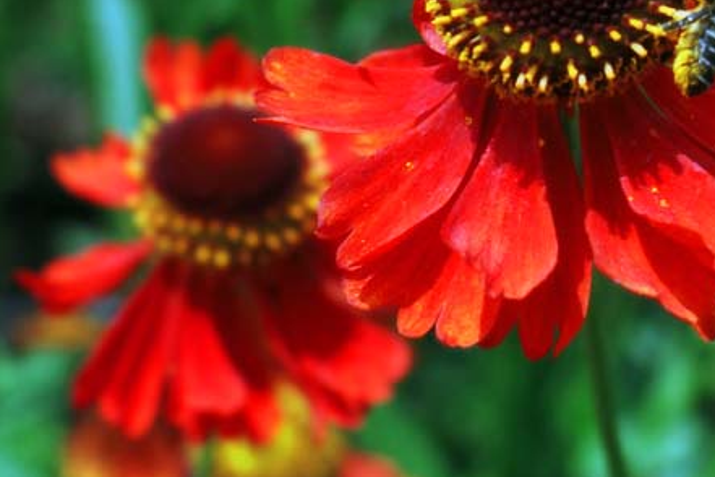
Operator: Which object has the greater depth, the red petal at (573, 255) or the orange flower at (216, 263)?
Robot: My answer is the orange flower.
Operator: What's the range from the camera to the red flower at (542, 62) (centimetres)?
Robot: Depth: 17.5 centimetres.
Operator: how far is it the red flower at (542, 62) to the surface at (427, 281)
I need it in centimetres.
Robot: I'd say 1.9 centimetres.
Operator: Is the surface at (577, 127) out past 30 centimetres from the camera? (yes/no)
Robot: no
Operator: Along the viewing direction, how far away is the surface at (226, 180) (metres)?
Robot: 0.214 metres or so.
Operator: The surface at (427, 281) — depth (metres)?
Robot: Roughly 0.169 metres from the viewpoint.
